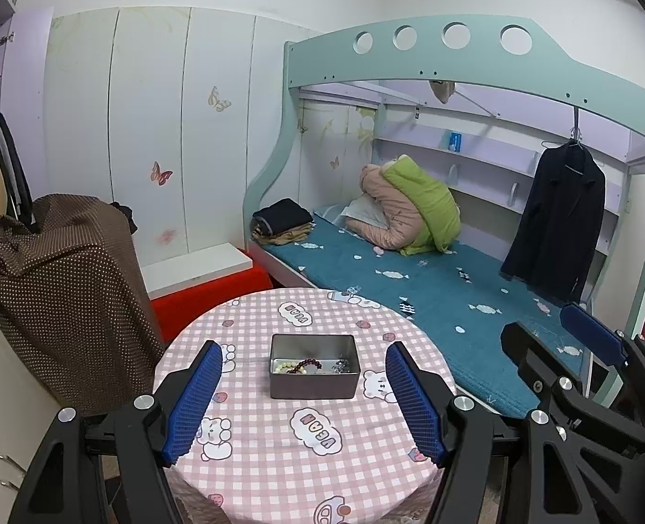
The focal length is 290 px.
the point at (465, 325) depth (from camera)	1072 mm
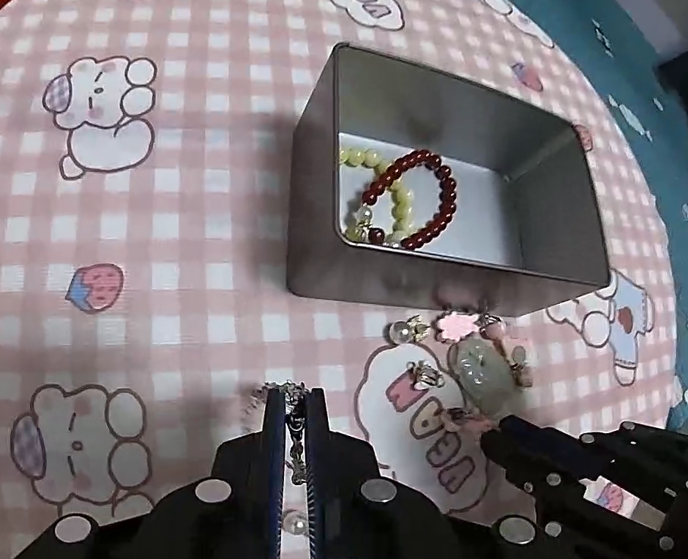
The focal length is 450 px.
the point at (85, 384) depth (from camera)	161 mm
